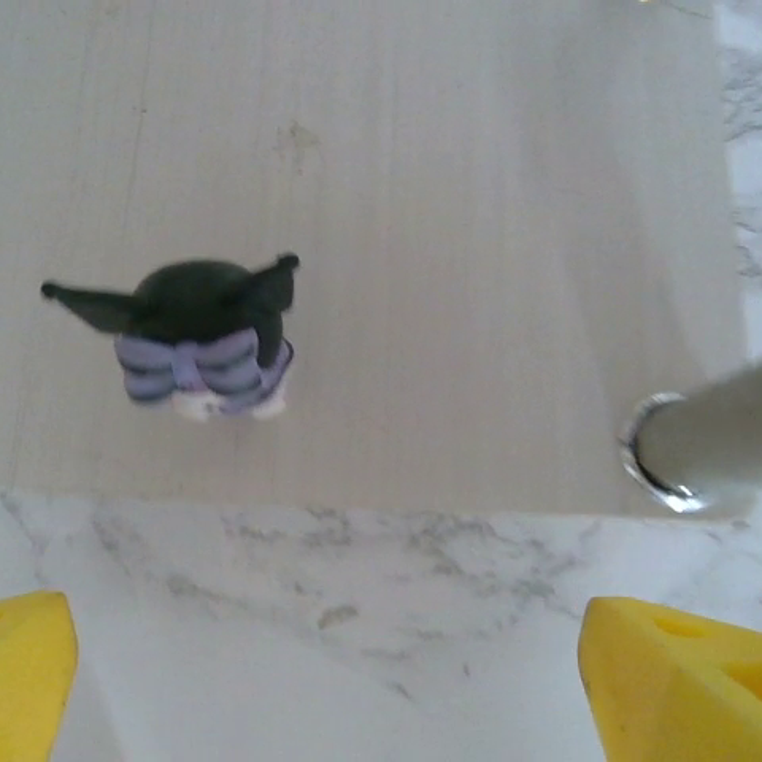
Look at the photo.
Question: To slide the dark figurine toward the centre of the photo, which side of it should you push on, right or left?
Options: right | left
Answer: left

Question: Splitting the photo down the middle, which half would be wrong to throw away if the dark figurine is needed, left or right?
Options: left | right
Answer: left

